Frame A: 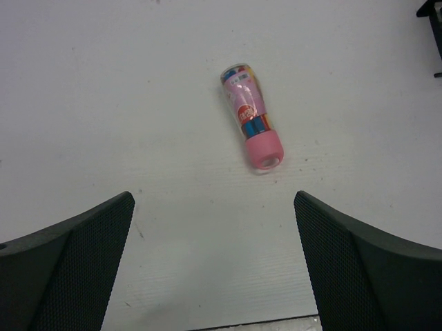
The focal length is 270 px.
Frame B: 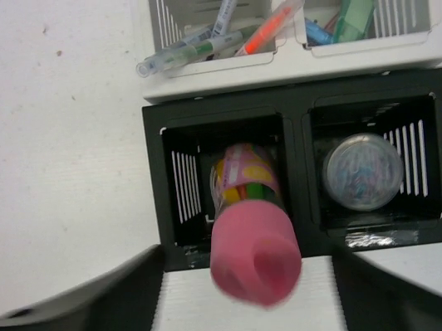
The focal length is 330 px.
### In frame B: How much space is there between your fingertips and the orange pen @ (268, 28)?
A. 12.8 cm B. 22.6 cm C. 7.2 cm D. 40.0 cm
A.

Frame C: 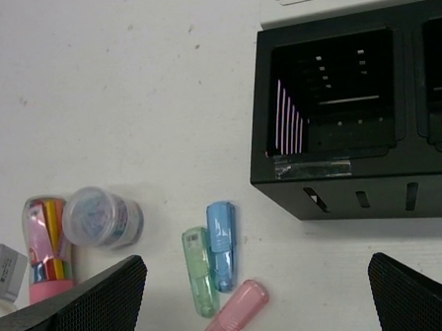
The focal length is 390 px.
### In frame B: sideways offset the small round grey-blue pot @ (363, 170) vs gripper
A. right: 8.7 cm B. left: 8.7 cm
A.

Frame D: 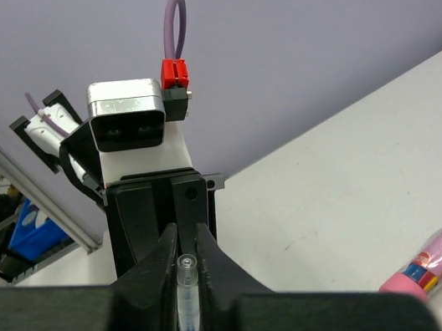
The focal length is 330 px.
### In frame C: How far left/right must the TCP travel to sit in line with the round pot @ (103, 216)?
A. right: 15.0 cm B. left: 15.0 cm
B.

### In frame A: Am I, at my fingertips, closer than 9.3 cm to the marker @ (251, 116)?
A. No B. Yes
A.

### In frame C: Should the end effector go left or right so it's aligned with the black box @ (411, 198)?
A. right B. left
A.

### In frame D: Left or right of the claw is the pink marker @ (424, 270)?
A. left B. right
B.

